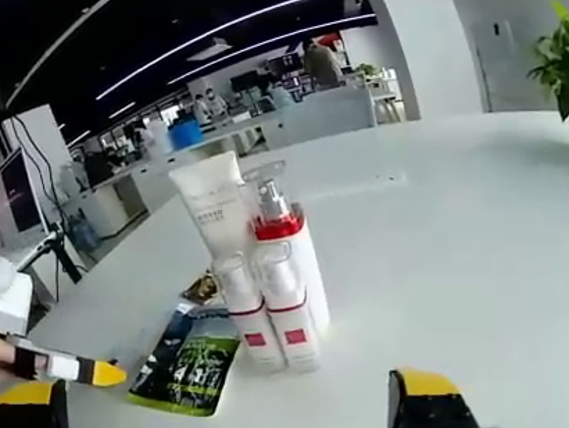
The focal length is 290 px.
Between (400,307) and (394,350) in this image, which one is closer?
(394,350)

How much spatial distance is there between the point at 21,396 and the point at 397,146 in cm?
84.2

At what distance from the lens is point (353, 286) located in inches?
12.52

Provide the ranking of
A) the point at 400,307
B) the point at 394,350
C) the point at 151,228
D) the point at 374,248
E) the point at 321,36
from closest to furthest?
the point at 394,350 < the point at 400,307 < the point at 374,248 < the point at 151,228 < the point at 321,36

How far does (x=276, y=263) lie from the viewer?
7.49 inches

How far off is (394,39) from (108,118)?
483.8 centimetres

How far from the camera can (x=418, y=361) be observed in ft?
0.674

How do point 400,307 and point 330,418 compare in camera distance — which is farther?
point 400,307

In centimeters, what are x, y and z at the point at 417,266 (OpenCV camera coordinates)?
(15.9, 5.6, 31.7)

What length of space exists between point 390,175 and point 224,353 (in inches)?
18.88

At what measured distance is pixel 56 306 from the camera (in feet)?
1.565

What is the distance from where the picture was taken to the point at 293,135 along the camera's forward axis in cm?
129.5

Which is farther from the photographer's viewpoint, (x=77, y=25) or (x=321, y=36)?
(x=321, y=36)

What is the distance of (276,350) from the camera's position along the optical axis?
223 mm

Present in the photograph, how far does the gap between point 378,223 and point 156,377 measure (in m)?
0.364

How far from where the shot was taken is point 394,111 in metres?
2.776

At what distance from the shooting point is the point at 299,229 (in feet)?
0.714

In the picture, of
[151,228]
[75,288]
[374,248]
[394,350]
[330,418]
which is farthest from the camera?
[151,228]

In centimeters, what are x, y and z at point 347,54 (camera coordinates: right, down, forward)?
(132.4, -302.5, 492.2)

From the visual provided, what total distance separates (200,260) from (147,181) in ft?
8.981

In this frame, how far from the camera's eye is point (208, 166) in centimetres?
22.2

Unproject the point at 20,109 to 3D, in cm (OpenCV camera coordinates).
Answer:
(-382.7, -180.8, 286.5)

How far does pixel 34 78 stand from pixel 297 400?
14.465 ft
